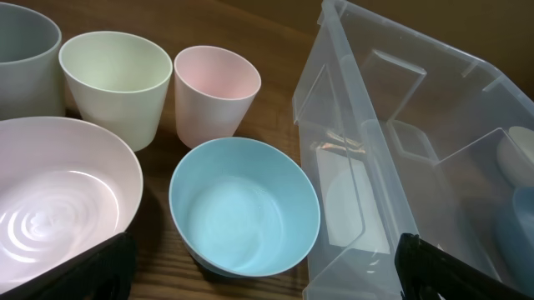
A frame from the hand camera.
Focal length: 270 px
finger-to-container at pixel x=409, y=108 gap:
16.3 inches
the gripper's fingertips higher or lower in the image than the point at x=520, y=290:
higher
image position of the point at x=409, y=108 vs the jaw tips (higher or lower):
higher
